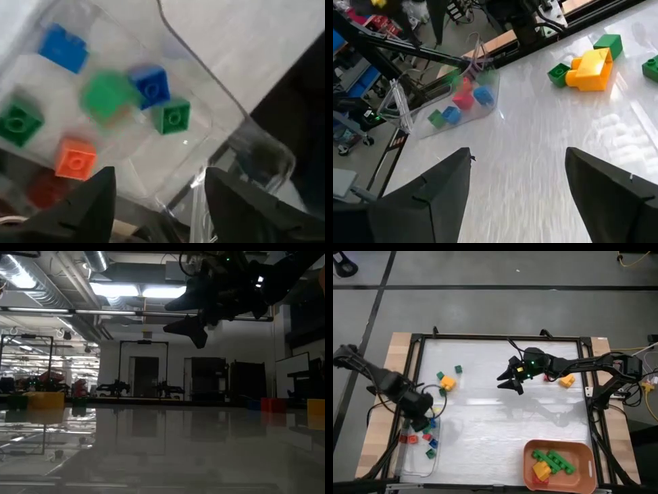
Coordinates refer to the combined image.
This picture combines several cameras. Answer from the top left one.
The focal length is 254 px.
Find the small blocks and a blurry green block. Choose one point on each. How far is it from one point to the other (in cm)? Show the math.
Small blocks: at (75, 158), depth ≈ 24.1 cm
Blurry green block: at (108, 94), depth ≈ 25.0 cm
Offset across the image ≈ 7.0 cm
Depth offset = 25.0 − 24.1 = 0.9 cm
Total distance = √(offset across the image² + depth offset²) = √(7.0² + 0.9²) = 7.1 cm
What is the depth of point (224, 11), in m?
0.253
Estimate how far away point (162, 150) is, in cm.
31.2
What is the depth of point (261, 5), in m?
0.264
